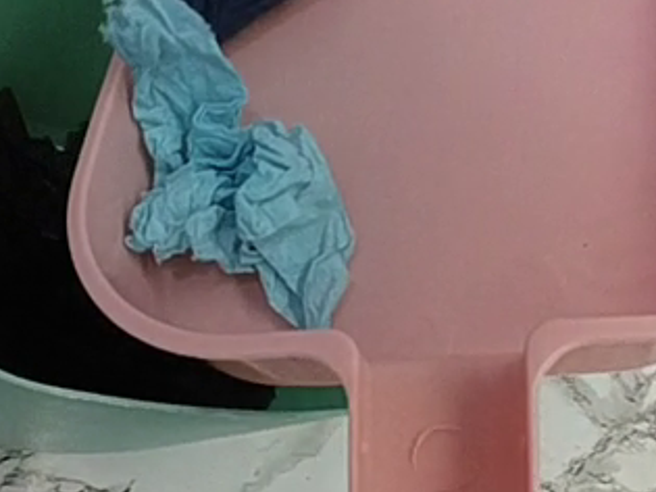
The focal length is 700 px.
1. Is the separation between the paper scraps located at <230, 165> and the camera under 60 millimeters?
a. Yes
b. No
b. No
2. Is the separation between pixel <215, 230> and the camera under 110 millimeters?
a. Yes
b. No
b. No
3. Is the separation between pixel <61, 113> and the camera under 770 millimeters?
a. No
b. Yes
b. Yes
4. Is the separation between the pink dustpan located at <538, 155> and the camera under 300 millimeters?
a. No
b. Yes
b. Yes
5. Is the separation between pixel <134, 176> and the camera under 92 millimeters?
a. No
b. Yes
a. No
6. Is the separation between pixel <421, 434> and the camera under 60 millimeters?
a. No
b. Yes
a. No
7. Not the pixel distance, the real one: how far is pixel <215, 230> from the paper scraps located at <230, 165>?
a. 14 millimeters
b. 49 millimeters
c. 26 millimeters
a. 14 millimeters
